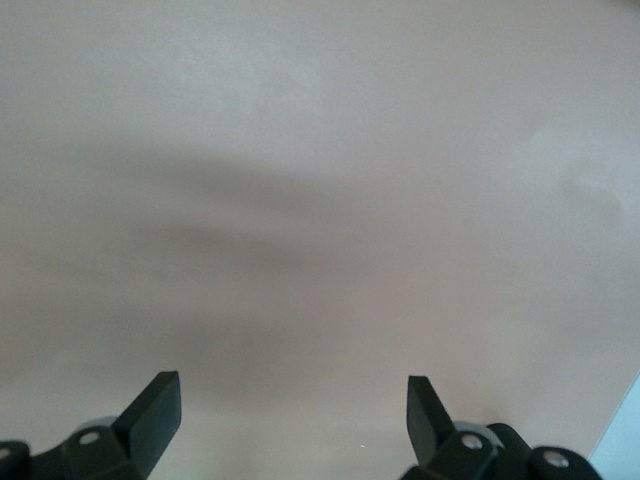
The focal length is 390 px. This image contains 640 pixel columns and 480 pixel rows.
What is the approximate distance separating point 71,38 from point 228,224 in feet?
0.78

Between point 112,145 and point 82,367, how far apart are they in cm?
28.1

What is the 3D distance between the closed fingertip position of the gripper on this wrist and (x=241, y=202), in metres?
0.32

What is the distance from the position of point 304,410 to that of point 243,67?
47.0cm

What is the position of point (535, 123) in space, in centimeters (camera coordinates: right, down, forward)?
(27.9, -15.5, 50.3)

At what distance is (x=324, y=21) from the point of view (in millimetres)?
415

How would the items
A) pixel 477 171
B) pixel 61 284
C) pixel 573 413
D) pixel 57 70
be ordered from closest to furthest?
pixel 57 70 → pixel 61 284 → pixel 477 171 → pixel 573 413

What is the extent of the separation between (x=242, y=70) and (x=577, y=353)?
684 millimetres

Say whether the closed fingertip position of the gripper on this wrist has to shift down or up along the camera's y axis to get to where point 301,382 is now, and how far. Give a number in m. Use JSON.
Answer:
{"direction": "down", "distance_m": 0.143}

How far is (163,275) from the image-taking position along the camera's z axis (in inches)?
18.34

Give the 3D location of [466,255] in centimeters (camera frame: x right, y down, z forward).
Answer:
(20.3, 2.0, 54.5)

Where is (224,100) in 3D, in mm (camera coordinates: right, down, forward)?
(-107, -154, 419)

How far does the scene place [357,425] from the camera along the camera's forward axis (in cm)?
60.3

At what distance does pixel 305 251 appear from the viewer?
0.49 m

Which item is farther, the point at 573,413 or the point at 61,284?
the point at 573,413

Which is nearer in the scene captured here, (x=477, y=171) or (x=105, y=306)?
(x=105, y=306)

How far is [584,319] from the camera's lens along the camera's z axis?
0.63 m

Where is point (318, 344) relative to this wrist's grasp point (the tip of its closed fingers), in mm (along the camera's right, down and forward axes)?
(5, 84, 377)

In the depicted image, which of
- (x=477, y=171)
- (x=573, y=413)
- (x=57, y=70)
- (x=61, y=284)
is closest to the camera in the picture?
(x=57, y=70)

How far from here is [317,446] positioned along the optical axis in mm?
599

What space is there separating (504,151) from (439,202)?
10.8cm

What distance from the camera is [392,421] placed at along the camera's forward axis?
0.61 metres

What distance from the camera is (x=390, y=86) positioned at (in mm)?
450

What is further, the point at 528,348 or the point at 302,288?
the point at 528,348

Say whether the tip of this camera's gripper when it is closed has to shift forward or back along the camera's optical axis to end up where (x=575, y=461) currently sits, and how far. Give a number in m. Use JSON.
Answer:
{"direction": "back", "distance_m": 0.071}

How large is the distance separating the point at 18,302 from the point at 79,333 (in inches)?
2.88

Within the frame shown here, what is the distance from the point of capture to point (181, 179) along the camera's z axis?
436 mm
